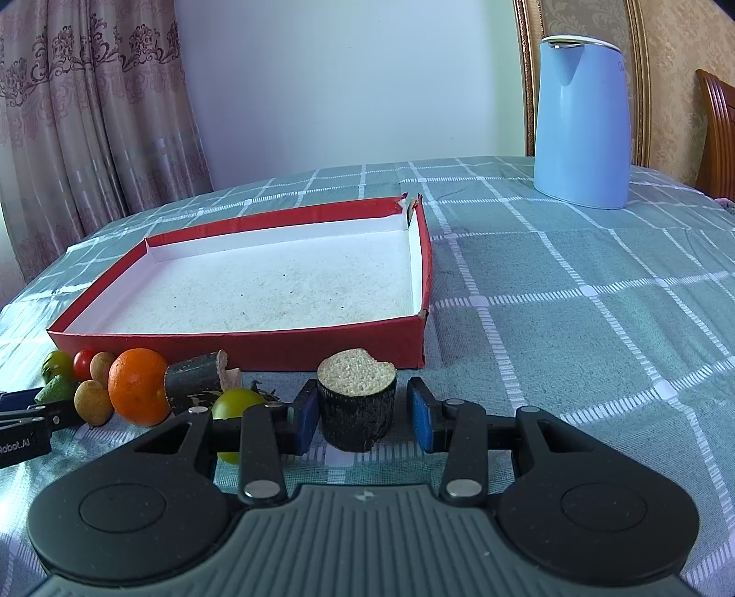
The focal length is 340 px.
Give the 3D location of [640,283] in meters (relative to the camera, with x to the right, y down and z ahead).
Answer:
(0.228, -0.019, 0.217)

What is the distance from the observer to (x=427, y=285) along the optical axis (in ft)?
0.632

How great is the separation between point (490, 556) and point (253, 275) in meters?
0.292

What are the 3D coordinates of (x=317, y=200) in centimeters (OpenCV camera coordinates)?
(-6.6, -14.9, 46.2)

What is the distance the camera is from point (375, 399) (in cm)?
12.3

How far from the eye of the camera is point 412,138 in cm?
101.0

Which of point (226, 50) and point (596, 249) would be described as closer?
point (596, 249)

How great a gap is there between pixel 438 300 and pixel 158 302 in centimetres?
24.9

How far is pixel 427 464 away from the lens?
13.5 centimetres

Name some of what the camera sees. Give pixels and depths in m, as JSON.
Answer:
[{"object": "dark cut stump", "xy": [359, 402], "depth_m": 0.121}]

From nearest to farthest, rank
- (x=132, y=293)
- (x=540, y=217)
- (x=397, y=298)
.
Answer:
(x=397, y=298) → (x=132, y=293) → (x=540, y=217)

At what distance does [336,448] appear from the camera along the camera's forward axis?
14.1cm

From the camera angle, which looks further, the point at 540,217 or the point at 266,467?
the point at 540,217

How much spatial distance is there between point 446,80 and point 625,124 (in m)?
0.730

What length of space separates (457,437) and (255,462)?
47 millimetres

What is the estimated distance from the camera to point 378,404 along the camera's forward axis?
0.408ft

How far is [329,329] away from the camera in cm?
16.7

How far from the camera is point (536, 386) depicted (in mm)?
160
